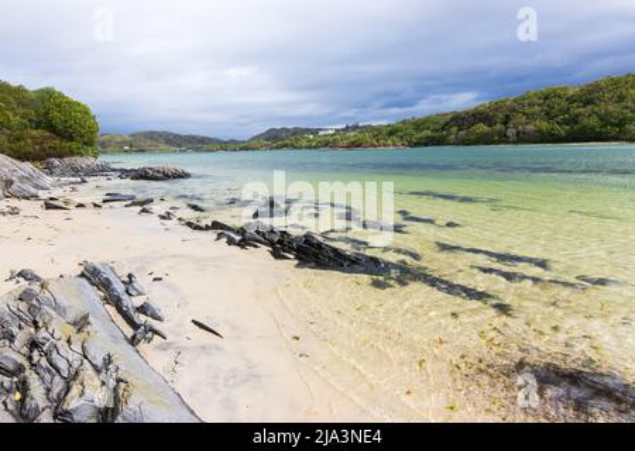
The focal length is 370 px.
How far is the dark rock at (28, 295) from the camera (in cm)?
691.8
